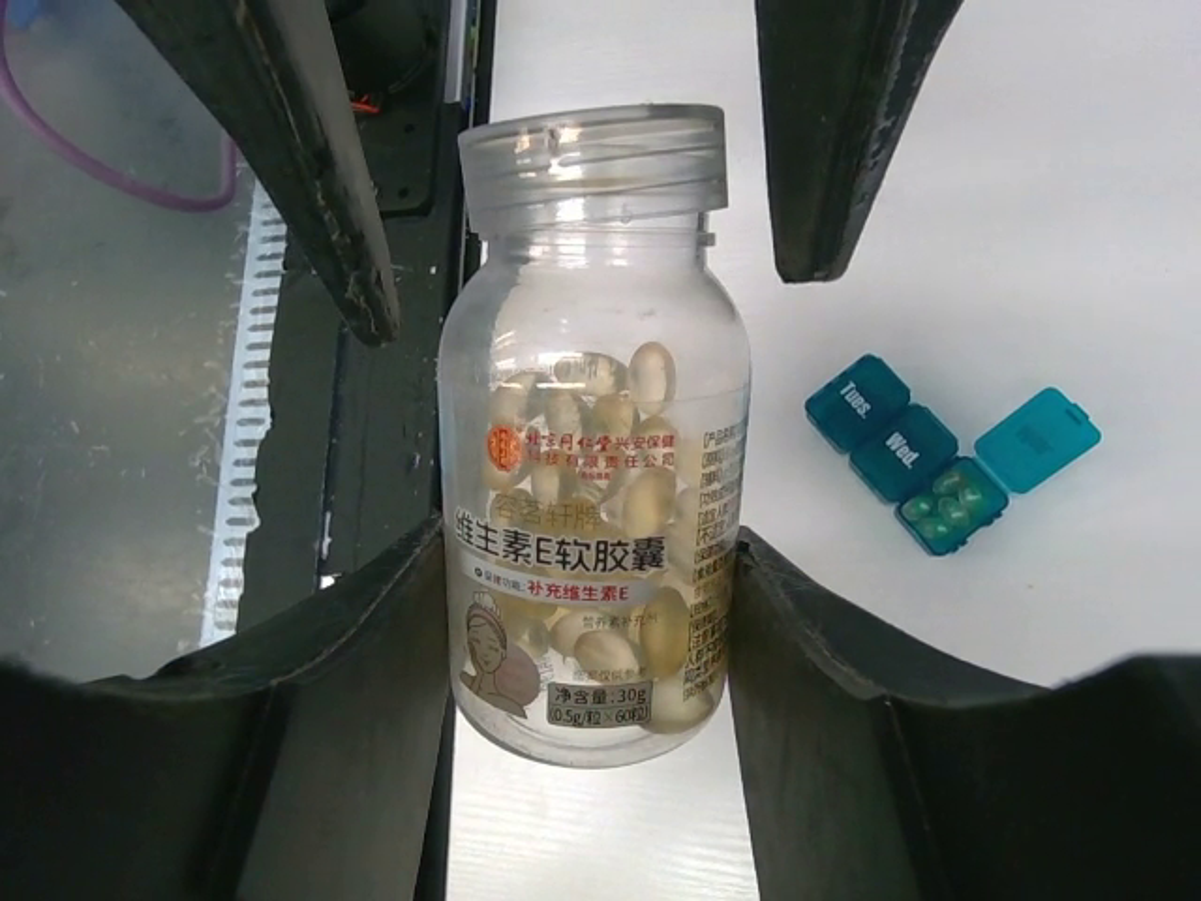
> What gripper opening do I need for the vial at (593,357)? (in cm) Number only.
4.8
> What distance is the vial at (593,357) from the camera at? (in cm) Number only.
10.1
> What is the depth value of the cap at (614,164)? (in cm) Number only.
9.5
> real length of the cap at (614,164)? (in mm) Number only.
37
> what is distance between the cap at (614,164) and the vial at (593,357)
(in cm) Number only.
2.5
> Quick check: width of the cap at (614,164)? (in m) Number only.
0.014
